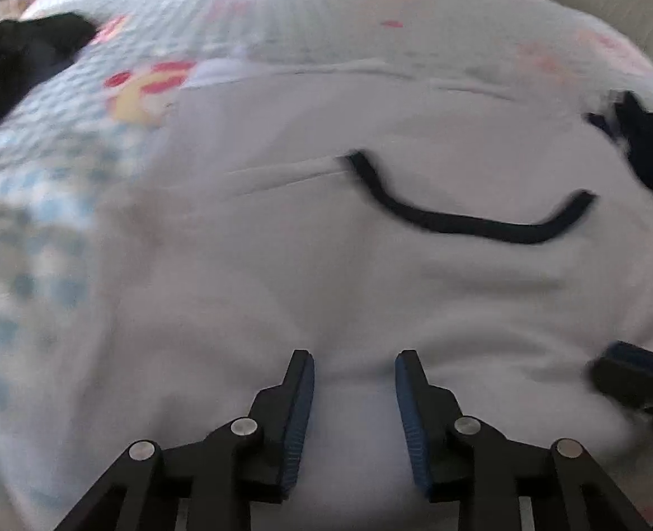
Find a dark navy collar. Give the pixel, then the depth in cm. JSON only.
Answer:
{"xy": [465, 221], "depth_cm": 16.3}

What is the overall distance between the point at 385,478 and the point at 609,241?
186 mm

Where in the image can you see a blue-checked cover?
(23, 238)

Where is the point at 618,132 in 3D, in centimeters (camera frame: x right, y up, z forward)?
(31.4, 15.0, 25.6)

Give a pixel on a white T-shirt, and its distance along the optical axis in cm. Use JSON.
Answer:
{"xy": [414, 137], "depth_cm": 20.6}

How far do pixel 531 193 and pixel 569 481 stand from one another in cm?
18.9

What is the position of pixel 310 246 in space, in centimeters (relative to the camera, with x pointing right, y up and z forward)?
(-0.7, 0.8, 14.7)

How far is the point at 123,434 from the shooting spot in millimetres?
105

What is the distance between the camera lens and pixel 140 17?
0.41m

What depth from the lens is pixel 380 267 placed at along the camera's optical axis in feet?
0.47

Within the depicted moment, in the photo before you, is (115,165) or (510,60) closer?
(115,165)

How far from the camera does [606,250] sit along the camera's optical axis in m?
0.16

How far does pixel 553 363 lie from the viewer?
0.399ft

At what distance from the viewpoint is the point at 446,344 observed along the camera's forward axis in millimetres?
127

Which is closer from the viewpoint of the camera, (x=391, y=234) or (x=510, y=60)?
(x=391, y=234)

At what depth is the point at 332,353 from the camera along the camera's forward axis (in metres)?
0.13

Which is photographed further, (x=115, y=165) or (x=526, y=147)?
(x=526, y=147)

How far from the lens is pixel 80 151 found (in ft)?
0.62

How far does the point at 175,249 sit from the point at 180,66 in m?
0.24

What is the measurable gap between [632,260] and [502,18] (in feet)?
2.09
